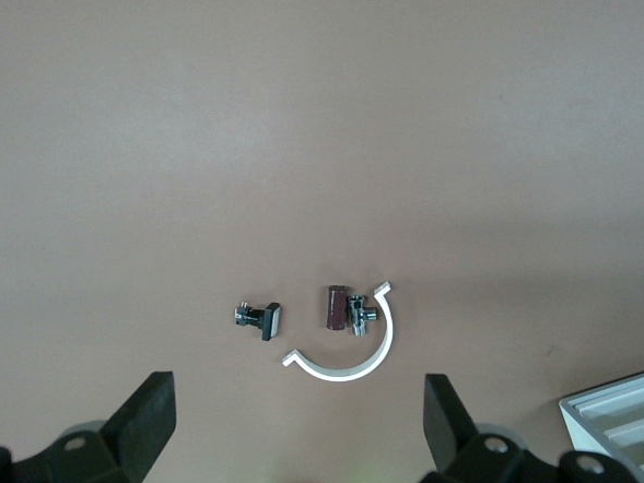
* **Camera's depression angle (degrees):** 80
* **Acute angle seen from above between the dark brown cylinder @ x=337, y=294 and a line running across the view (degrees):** 90
